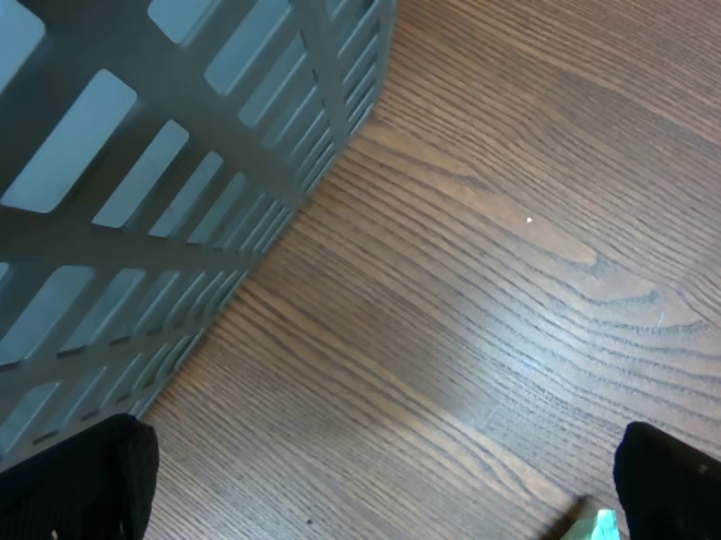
the grey slotted basket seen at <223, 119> lateral offset from jaws	left: 1.7 inches
approach-axis distance from fingertips to the grey slotted basket	2.7 inches
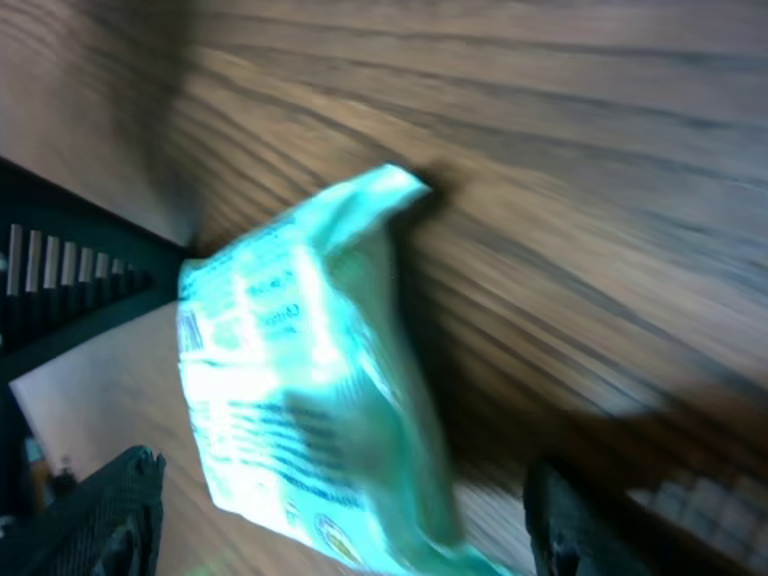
the green packet lateral offset from jaws	left: 0.3 inches
approach-axis distance from fingertips to the green packet	0.5 inches
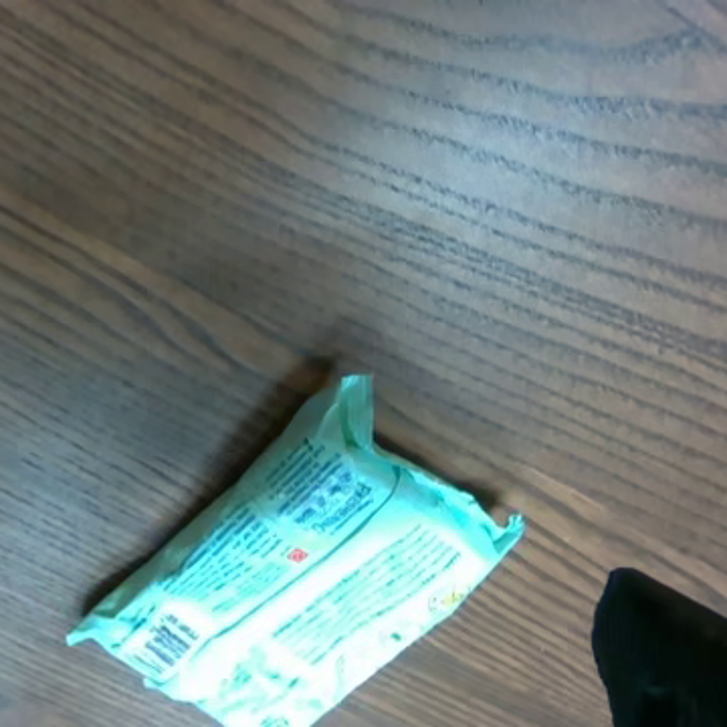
the green packet lateral offset from jaws	right: 0.7 inches
approach-axis distance from fingertips to the green packet	2.7 inches
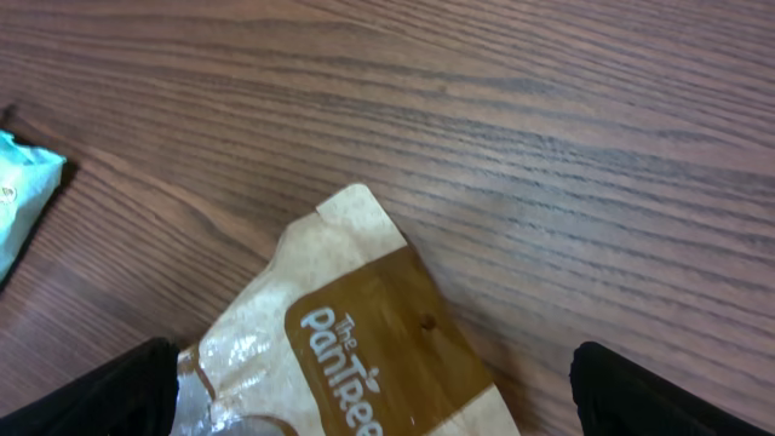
the teal packet lateral offset from jaws	left: 7.7 inches
approach-axis distance from fingertips to the snack bag seen at <334, 356>	1.7 inches
